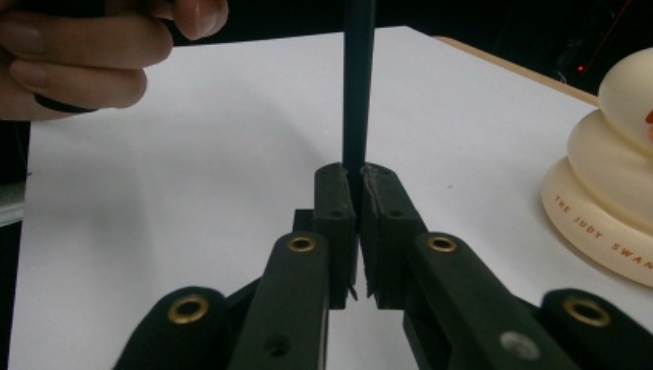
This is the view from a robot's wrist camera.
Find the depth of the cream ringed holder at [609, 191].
Looks like 164 mm.
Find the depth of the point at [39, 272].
Looks like 156 mm.
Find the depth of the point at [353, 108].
Looks like 81 mm.
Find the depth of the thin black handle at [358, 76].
Looks like 79 mm.
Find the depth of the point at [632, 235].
Looks like 161 mm.
